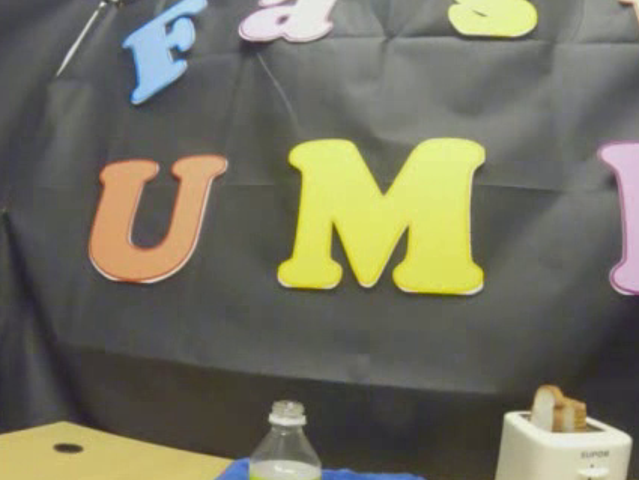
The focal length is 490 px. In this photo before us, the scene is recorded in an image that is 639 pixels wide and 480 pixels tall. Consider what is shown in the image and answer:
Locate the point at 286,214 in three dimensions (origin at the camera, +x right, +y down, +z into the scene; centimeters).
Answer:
(-6.1, -5.4, 88.2)

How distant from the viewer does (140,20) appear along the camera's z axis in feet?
4.278

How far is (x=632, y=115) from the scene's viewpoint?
2.476 feet

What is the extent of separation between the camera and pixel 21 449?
2.173 feet

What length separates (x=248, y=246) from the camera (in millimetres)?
880

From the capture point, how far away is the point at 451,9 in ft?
3.253

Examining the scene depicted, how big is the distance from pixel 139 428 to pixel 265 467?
639 mm

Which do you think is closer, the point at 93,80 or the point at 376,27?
the point at 376,27

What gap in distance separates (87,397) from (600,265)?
1.036 m

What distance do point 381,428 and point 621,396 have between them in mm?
402

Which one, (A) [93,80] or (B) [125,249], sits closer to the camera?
(B) [125,249]

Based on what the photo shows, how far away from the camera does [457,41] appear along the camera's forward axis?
0.946 meters

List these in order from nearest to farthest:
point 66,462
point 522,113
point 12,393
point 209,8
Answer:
point 66,462 < point 522,113 < point 12,393 < point 209,8

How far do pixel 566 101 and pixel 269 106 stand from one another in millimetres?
602

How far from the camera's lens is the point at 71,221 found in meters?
1.051

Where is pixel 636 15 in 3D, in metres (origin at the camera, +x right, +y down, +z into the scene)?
(0.705, -0.639, 0.831)

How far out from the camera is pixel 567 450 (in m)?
0.409

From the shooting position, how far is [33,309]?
1013 millimetres

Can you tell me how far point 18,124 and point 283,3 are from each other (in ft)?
2.679

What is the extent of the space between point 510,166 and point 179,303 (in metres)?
0.670

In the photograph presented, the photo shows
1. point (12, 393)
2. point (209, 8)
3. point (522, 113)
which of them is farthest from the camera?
point (209, 8)

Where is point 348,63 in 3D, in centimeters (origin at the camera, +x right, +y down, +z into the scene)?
(5.2, -43.6, 98.1)

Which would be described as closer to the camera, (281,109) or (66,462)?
(66,462)
